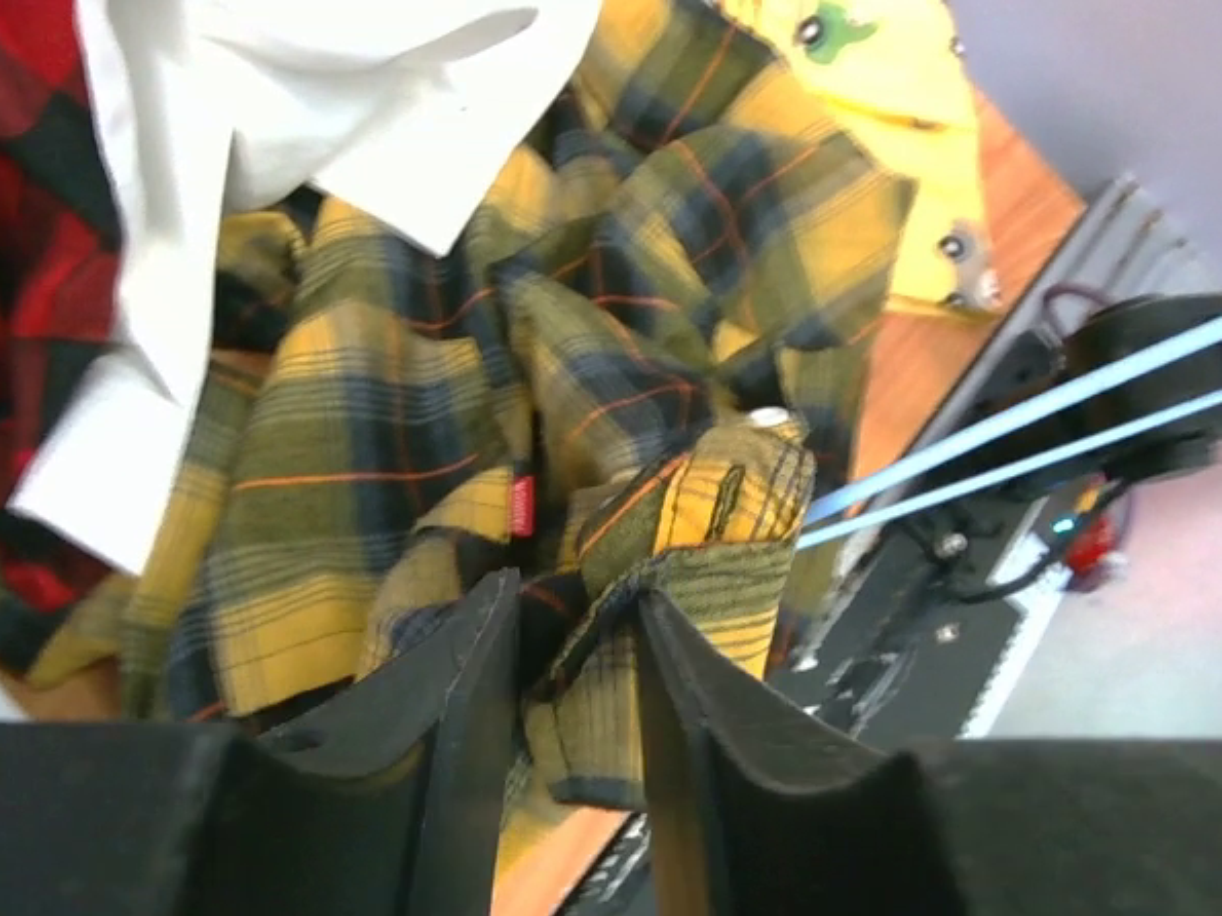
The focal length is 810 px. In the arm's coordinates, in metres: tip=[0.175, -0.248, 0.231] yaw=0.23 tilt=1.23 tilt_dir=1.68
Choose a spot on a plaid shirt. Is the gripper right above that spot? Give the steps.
Plaid shirt: at (27, 344)
Going straight down, the gripper lands at: (569, 602)
Offset right in the picture ≈ -0.146 m
Offset up in the picture ≈ 0.097 m
Picture right, in the arm's axes = (cos(yaw), sin(yaw)) = (cos(0.23), sin(0.23)) = (0.974, 0.228)
Picture up, in the arm's axes = (-sin(yaw), cos(yaw)) = (-0.228, 0.974)
Move = offset right * picture right + offset up * picture up = -0.146 * (0.974, 0.228) + 0.097 * (-0.228, 0.974) = (-0.164, 0.061) m
New position = tip + move = (0.175, -0.248) + (-0.164, 0.061) = (0.011, -0.187) m
Length of the move = sqrt((-0.164)^2 + 0.061^2) = 0.175 m
Lined up (within 0.02 m)? 0.175 >= 0.02, so no
